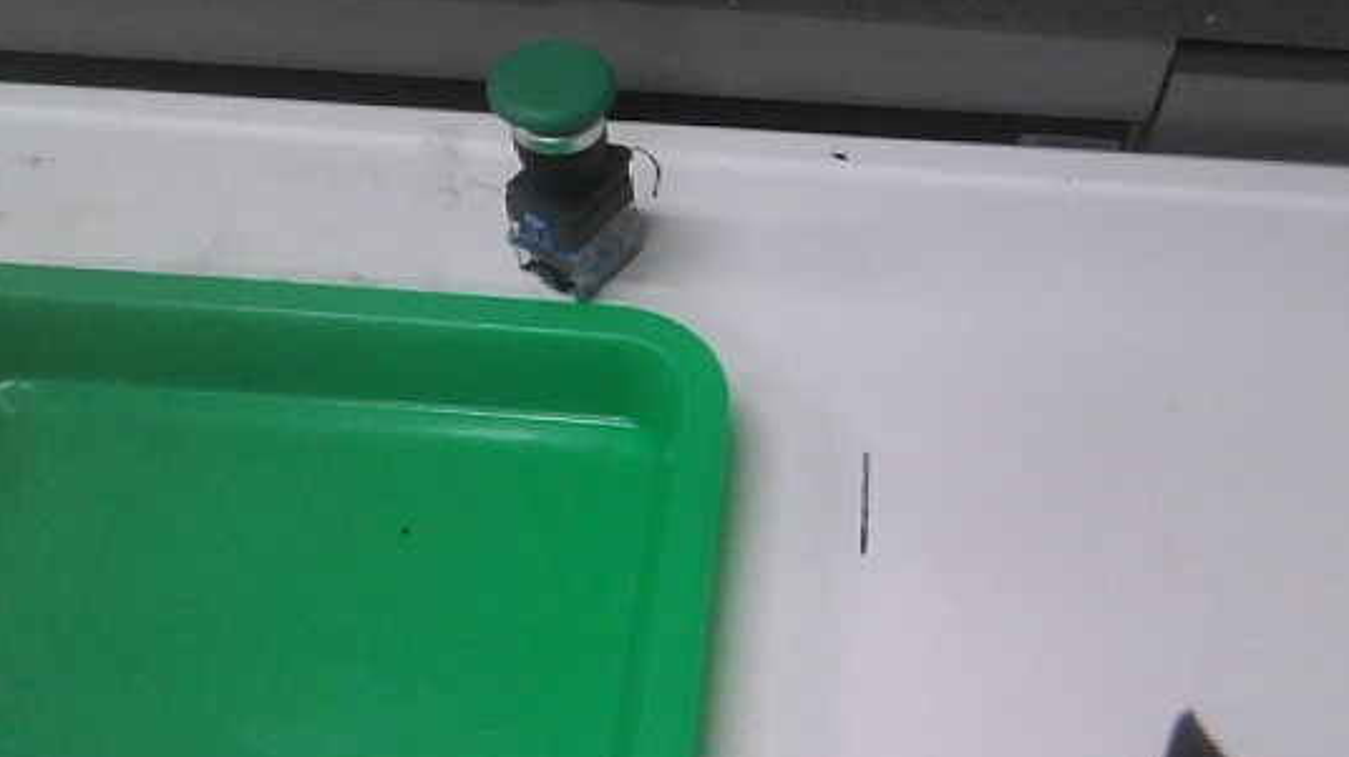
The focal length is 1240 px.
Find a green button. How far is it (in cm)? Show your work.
Location: (552, 89)
Edge pixels: (489, 88), (615, 88)
Span in the image = 615 − 489 = 126 px
Actual span ≈ 3.7 cm
Depth = focal length × actual span / span in the image = 1240 × 3.7 / 126 = 36.4 cm
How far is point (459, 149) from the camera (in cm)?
46.1
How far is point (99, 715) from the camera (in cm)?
33.3
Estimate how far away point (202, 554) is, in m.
0.360
